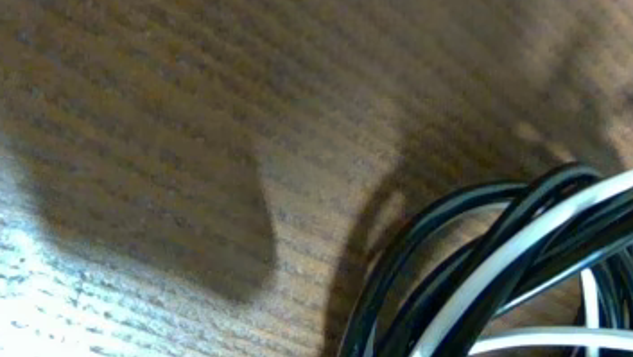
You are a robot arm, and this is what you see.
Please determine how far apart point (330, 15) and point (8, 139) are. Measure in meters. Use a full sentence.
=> Point (330, 15) and point (8, 139) sit about 0.050m from each other.
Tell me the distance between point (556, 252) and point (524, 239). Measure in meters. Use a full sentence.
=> The actual distance between point (556, 252) and point (524, 239) is close to 0.008m.
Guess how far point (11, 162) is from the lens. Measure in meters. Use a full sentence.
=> The range from the camera to point (11, 162) is 0.086m.
